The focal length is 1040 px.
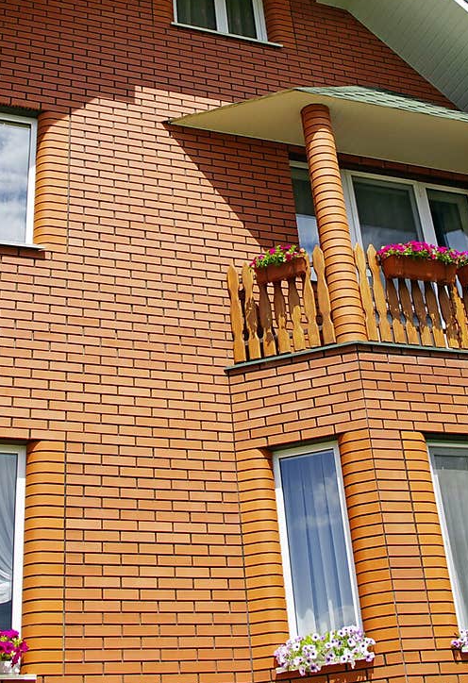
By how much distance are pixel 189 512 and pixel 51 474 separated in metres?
1.31

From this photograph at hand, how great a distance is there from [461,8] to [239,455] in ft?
21.4

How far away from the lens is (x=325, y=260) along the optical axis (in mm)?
10771

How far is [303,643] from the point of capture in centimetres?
910

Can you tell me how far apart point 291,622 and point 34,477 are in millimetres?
2611

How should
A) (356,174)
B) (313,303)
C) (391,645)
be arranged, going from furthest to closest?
(356,174), (313,303), (391,645)

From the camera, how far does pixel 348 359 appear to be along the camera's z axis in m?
10.2

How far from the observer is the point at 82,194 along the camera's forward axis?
1093cm

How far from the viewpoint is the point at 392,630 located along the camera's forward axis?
29.4ft

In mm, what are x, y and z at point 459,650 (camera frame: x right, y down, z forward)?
(1912, 2598, 9042)

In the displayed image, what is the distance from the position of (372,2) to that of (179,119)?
373 cm

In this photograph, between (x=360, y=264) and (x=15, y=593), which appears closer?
(x=15, y=593)

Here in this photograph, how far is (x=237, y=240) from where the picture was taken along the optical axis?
37.5 feet

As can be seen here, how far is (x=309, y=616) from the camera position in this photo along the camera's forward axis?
9.50 metres

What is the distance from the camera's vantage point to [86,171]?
1109 cm

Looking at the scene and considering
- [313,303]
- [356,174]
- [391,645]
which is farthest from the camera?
[356,174]

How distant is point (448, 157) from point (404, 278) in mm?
2696

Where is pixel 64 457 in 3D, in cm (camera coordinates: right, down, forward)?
(-152, 103, 950)

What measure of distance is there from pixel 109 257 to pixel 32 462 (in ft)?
7.83

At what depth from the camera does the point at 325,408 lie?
1006 centimetres

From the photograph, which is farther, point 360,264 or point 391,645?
point 360,264

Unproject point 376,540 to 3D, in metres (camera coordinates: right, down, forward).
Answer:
(1.26, 1.73, 9.31)

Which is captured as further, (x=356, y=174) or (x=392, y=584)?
(x=356, y=174)
